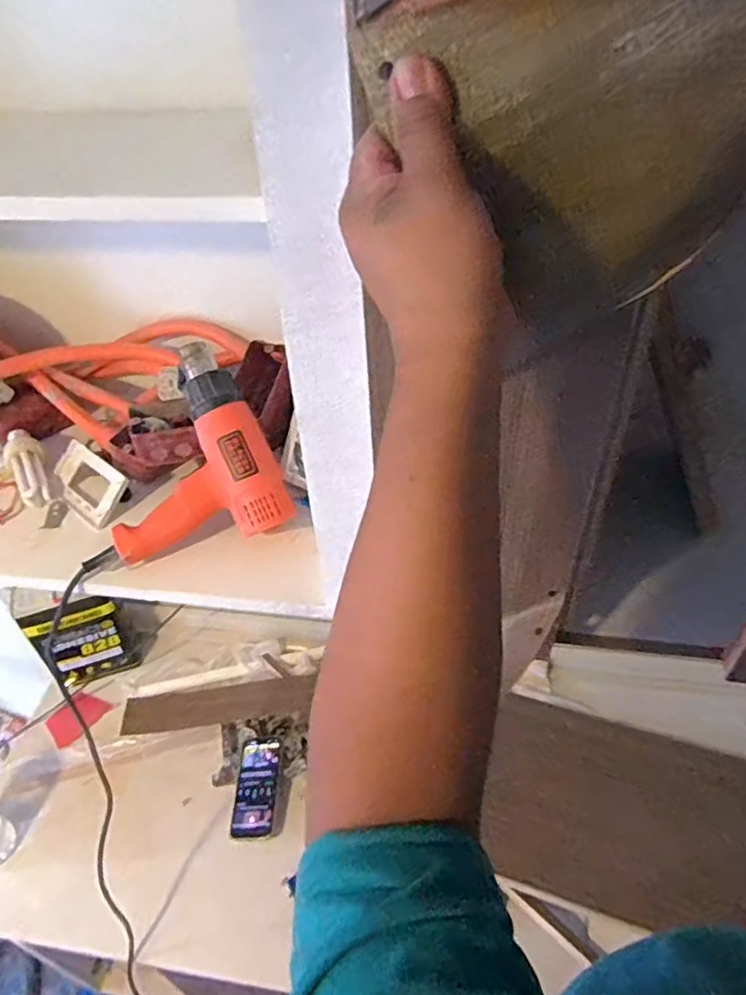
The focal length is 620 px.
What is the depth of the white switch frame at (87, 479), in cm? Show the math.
Edge pixels: (57, 462), (117, 508)
True size ≈ 9.1 cm
Size in pixels = sqrt((117 - 57)^2 + (508 - 462)^2) = 76 px
Distance = focal length * true size / size in pixels = 620 * 9.1 / 76 = 74.2 cm
